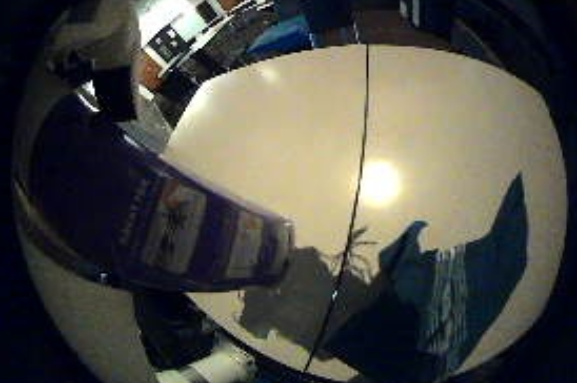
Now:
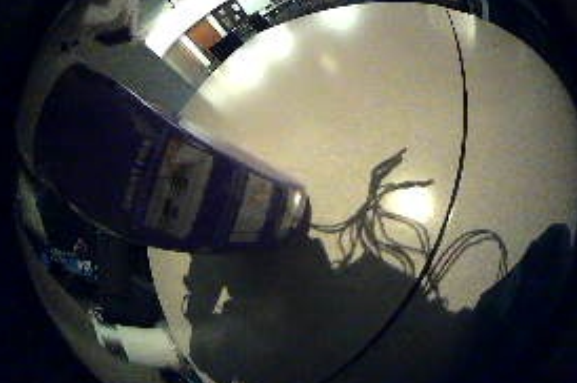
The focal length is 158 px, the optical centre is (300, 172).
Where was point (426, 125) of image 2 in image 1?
[342, 187]
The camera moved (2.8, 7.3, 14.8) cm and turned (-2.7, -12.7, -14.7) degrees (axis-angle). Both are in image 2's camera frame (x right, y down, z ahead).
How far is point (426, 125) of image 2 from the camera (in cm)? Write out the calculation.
Same point in image 1: (342, 187)
Lens distortion: too large to triangulate
Estimated depth ≈ 9.4 cm
